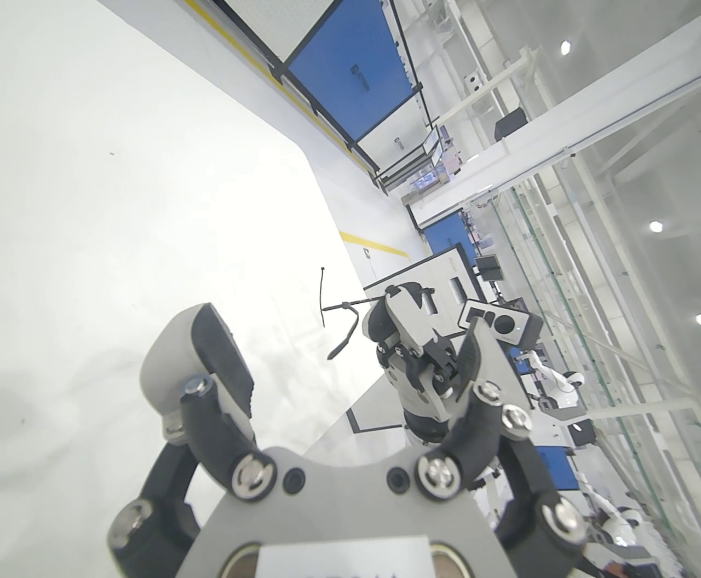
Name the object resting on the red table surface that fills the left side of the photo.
The surface filling the left side is white, not red.

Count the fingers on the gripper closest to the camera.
Two fingers

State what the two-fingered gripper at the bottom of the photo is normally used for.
It is normally used for grasping and holding objects.

Looking at this photo, what's the depth of the point at column 488, row 168?
approximately 3.27 metres

Can you tell how far the point at column 465, row 37 is from the camera?
approximately 3.46 metres

From where the camera stands, is the white worktop at column 137, row 192 or the point at column 621, row 348 closer?
the white worktop at column 137, row 192

